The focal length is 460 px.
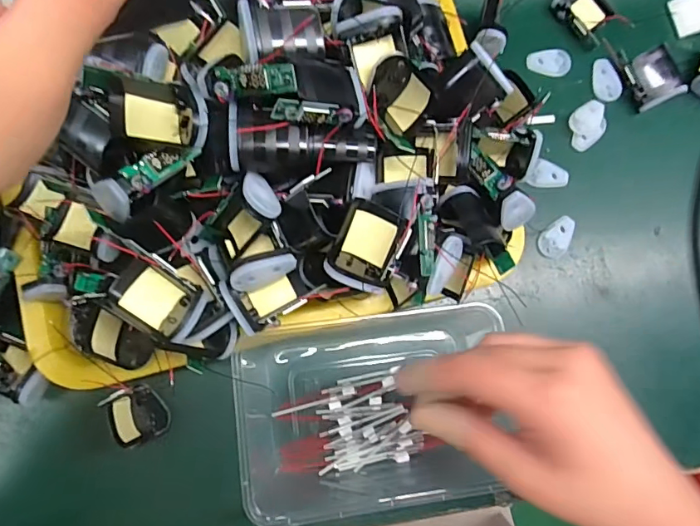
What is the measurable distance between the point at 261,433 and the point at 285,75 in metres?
0.230

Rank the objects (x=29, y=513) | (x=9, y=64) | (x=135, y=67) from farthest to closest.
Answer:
(x=29, y=513)
(x=135, y=67)
(x=9, y=64)

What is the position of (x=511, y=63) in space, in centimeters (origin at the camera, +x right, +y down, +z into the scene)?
(13.1, -16.2, 37.9)

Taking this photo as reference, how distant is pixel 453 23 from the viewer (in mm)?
341

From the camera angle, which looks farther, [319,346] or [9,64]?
[319,346]

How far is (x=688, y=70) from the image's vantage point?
0.383m

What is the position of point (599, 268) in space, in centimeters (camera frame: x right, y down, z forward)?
(19.3, 0.5, 35.8)

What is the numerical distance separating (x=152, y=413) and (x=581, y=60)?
42.5cm

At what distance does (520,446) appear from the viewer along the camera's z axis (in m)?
0.195

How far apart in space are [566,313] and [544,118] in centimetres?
15.6

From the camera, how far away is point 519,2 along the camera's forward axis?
15.00 inches

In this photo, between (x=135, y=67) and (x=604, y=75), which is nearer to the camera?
(x=135, y=67)

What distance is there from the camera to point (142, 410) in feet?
1.009

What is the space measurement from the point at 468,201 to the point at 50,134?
208 millimetres

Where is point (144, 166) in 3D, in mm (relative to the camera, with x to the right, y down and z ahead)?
(-102, -48, 233)

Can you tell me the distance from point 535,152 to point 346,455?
23.7 centimetres

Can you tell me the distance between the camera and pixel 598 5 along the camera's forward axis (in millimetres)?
384

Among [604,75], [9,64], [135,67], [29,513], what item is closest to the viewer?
[9,64]

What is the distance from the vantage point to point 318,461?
0.310 metres

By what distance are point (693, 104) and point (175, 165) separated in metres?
0.415

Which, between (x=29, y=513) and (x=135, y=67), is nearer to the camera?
(x=135, y=67)

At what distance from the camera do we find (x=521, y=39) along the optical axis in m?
0.379

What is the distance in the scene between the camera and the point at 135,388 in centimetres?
30.6
